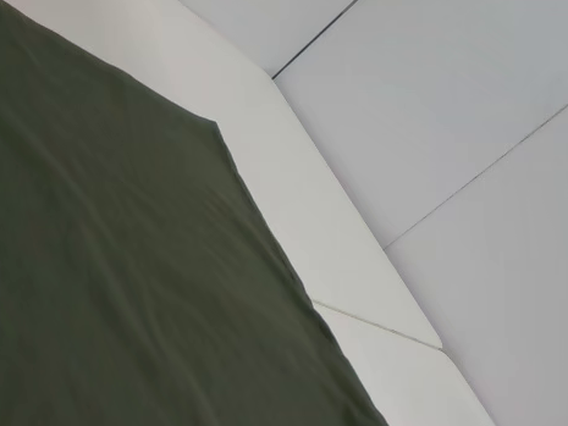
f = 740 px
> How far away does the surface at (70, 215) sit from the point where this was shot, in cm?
44.6 centimetres
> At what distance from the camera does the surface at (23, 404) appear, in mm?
313 millimetres
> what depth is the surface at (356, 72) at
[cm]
120.8 centimetres
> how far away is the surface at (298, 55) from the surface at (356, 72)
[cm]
12.0 centimetres
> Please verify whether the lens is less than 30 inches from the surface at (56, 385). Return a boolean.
true
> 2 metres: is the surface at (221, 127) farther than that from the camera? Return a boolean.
false
